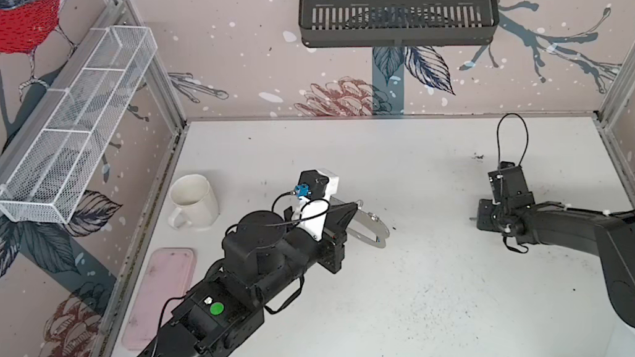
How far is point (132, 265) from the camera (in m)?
1.03
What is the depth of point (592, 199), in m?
1.07
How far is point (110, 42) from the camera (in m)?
0.94
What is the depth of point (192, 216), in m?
0.98
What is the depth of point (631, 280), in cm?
50.9
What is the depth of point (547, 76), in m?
1.21
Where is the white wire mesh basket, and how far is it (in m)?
(83, 113), 0.829 m
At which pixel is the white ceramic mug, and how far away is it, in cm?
(194, 201), 95.8 cm
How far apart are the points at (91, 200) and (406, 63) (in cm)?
79.1
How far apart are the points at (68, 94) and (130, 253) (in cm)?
42.3
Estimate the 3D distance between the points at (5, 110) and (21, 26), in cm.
15.0
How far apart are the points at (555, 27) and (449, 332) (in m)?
0.75
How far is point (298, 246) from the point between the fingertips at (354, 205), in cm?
13.1
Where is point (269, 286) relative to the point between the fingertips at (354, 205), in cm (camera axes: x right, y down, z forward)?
-10.3, 8.6, -14.0
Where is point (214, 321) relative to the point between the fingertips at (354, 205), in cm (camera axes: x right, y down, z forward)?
-15.3, 11.0, -19.3
